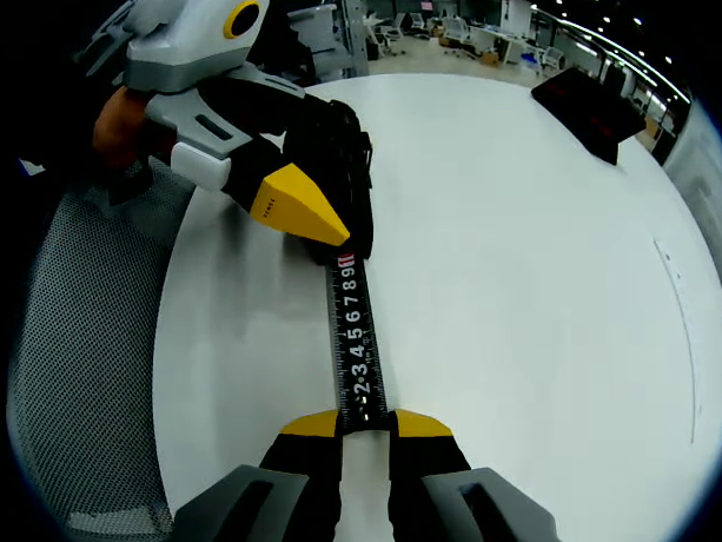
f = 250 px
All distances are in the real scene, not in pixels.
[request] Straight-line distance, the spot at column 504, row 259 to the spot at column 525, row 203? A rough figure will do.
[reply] Somewhere around 7 centimeters.
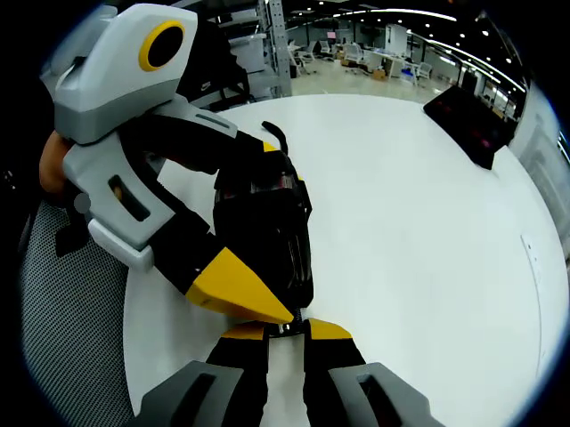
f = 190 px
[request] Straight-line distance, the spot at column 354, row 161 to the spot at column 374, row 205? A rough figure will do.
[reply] Somewhere around 7 centimeters.
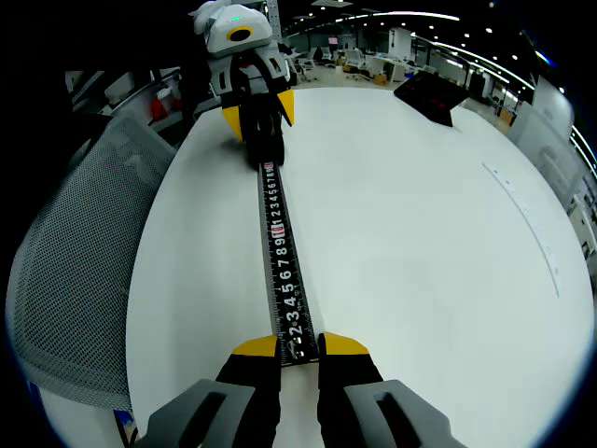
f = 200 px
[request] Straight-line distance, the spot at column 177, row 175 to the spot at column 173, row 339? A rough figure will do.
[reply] Somewhere around 24 centimeters.
